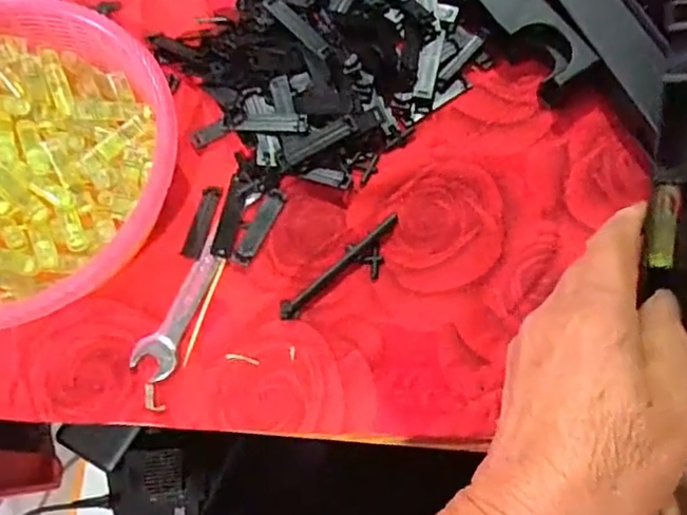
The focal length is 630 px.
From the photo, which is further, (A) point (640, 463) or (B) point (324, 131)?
(B) point (324, 131)

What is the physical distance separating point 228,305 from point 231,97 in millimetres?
115

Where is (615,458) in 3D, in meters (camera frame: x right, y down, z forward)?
(0.093, 0.069, 0.210)

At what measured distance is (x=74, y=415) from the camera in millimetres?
312

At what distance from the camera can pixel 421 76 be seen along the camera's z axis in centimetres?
35.2

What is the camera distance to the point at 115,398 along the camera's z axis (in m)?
0.32

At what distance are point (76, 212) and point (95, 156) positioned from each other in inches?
1.18

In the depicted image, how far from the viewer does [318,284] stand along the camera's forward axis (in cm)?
33.0

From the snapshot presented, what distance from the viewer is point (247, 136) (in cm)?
35.6

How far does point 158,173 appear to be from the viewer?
305 millimetres

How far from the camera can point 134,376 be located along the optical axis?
0.32m

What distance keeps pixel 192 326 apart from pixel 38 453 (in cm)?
56.2

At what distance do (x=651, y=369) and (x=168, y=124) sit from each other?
0.24m

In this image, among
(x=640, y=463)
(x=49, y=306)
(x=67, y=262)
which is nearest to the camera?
(x=640, y=463)

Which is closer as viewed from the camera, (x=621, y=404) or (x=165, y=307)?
(x=621, y=404)

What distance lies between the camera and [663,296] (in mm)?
262

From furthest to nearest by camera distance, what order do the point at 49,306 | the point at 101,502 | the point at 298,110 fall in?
the point at 101,502 > the point at 298,110 > the point at 49,306

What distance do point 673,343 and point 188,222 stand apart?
9.51 inches

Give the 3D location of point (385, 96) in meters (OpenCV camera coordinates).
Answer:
(0.024, -0.091, 0.354)

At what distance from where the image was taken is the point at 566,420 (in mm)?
221

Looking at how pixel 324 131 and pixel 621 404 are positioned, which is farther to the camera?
pixel 324 131

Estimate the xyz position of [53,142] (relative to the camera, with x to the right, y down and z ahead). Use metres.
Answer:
(-0.146, -0.058, 0.329)

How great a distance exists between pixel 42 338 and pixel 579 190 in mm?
290
